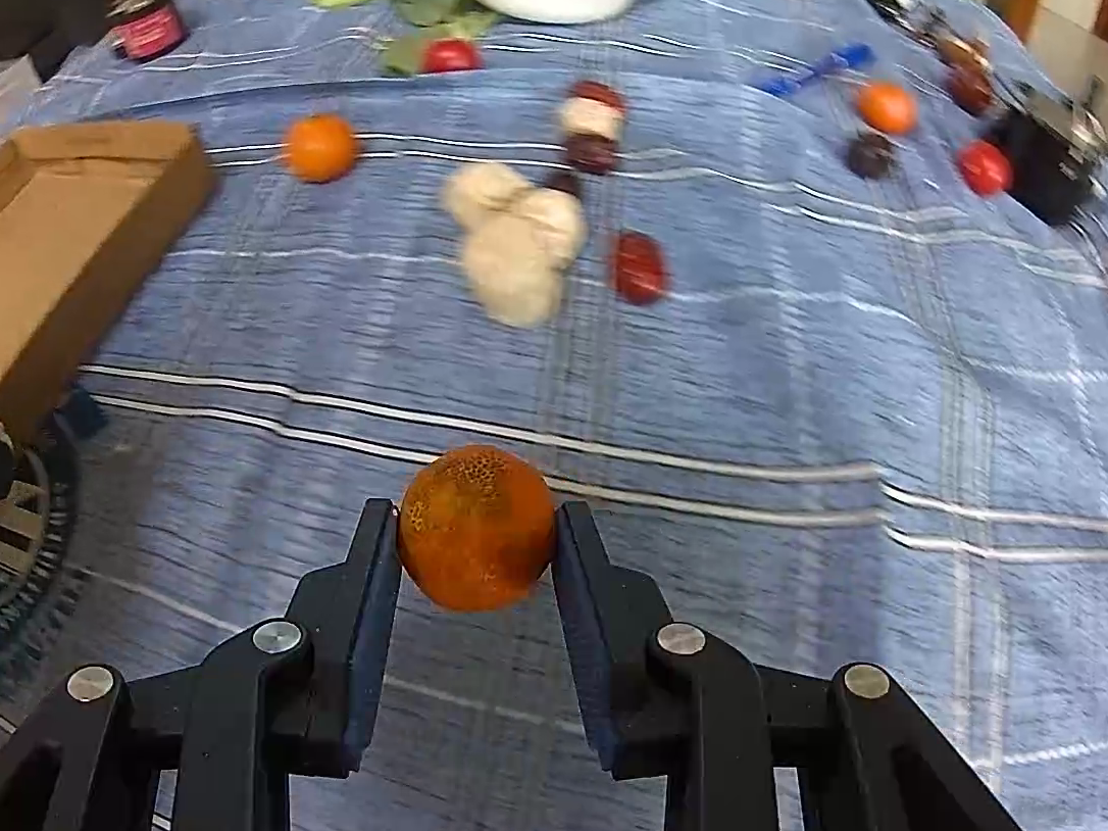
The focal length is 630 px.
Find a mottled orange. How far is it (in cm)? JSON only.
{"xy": [477, 529], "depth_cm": 10.5}
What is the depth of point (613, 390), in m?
0.208
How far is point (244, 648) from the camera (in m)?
0.072
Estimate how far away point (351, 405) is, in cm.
21.6
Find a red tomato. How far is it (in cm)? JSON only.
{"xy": [986, 166], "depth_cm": 23.4}
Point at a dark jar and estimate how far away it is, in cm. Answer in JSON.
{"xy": [144, 18], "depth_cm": 41.8}
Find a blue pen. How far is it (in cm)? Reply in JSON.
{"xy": [817, 69], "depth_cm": 31.6}
